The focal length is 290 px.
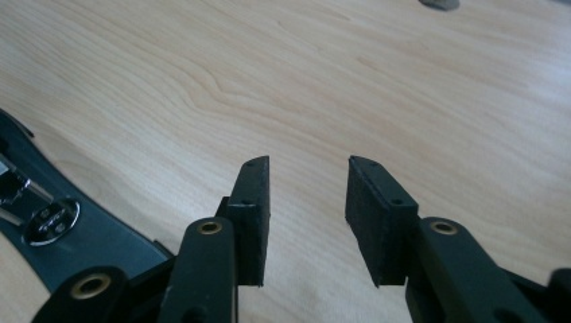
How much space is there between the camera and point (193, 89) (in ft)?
0.79

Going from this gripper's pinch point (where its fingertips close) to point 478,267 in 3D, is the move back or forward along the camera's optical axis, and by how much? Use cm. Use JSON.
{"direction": "back", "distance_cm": 5.6}

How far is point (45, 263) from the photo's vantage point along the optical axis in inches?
5.78

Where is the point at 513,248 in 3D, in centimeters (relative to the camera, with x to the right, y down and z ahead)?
(13.9, 5.3, 17.7)

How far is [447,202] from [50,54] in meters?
0.34

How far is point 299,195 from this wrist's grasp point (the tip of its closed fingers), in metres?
0.08

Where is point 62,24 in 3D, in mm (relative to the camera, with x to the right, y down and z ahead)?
(-214, -132, 280)

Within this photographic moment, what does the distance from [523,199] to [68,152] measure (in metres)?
0.31

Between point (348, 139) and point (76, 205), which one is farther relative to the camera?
point (348, 139)

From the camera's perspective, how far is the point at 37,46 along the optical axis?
260 mm

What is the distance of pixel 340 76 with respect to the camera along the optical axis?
10.07 inches

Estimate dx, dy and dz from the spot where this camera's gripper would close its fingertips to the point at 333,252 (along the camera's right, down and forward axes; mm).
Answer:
(19, 47, 58)

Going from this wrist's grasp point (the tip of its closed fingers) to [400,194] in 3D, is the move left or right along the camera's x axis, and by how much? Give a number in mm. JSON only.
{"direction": "right", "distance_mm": 22}

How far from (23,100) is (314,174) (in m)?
0.23

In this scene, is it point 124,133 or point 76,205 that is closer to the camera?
point 76,205

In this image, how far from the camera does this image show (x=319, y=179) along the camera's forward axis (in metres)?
0.20

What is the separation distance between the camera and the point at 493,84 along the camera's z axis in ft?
0.85

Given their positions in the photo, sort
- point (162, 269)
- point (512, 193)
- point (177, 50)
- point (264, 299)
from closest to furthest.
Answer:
point (162, 269) → point (264, 299) → point (512, 193) → point (177, 50)

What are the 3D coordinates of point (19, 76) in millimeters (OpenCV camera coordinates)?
(-218, -70, 239)

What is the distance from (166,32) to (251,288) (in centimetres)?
24.6

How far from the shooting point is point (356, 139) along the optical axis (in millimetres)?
218

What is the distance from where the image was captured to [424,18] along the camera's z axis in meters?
0.31

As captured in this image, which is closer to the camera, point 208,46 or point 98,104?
point 98,104

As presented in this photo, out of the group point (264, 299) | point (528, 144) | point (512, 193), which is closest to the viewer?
point (264, 299)

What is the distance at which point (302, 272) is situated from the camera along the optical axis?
6.45 inches

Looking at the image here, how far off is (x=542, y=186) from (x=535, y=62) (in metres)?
0.15
